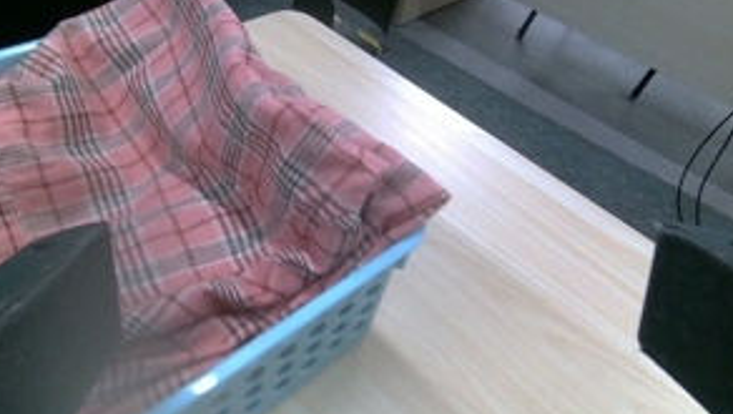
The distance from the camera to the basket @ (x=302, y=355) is 21.7 cm.
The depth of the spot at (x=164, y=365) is 18.1 cm.
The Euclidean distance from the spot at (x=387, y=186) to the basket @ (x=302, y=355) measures 7.5 cm.
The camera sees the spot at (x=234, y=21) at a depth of 22.0 cm.
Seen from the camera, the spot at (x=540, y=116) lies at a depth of 159.3 cm.
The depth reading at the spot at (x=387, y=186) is 21.3 cm.
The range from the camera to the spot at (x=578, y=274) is 32.1 cm.
